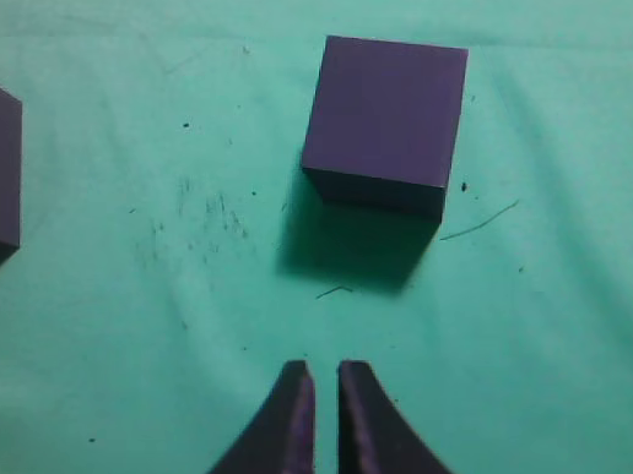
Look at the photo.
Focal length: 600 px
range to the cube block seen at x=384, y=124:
23 centimetres
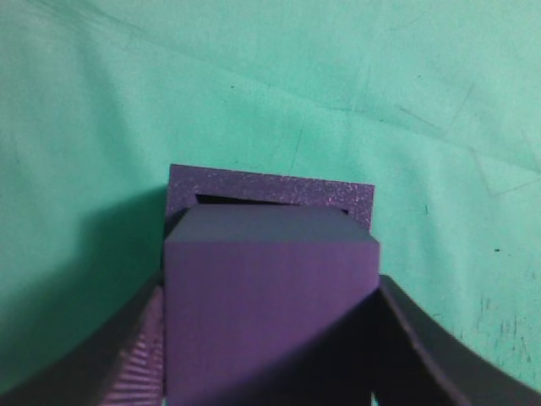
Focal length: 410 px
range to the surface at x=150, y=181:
24 centimetres
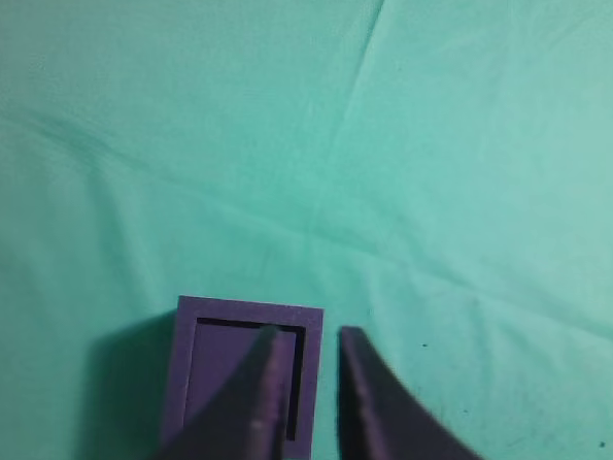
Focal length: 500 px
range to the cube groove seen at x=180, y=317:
28 centimetres
